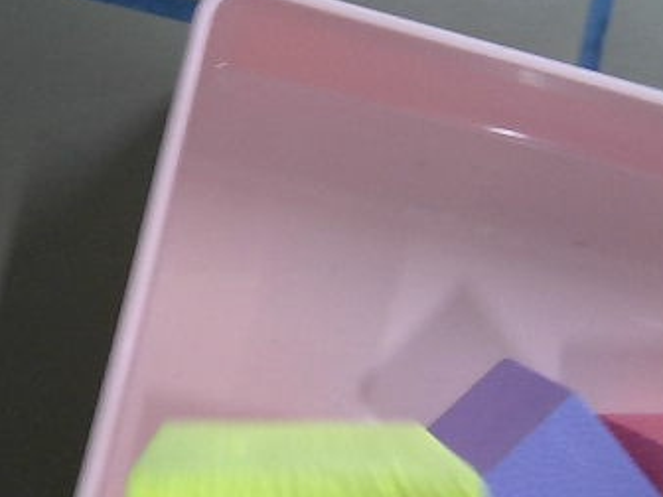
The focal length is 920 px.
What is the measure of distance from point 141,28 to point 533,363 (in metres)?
0.215

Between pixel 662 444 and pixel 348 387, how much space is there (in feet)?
0.397

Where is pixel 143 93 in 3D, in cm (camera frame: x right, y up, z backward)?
(-7.5, 6.2, -36.1)

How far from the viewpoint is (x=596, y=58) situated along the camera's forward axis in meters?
0.400

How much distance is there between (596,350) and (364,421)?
0.106 m

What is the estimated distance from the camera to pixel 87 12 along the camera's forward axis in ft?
1.161

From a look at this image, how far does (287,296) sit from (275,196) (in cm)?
4.1

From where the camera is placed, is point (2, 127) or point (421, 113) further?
point (421, 113)

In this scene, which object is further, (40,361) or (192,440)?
(40,361)

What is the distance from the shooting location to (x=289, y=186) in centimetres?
37.2

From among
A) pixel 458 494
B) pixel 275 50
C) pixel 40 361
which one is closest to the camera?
pixel 458 494

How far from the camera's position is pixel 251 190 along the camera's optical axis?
369 mm

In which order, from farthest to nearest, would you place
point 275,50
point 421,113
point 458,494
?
point 421,113, point 275,50, point 458,494

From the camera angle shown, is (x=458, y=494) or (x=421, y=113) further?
(x=421, y=113)

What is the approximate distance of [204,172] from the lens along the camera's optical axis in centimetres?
36.5

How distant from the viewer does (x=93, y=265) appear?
1.183ft

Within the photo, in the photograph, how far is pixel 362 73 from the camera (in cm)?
34.5

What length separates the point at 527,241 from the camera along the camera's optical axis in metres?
0.396

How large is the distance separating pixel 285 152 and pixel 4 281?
4.84 inches

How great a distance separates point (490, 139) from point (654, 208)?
0.259 ft

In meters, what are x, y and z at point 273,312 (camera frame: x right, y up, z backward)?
(-0.024, -0.026, -0.374)

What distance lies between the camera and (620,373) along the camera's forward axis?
409 millimetres

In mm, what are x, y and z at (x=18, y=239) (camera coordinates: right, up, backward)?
(-123, 3, -354)
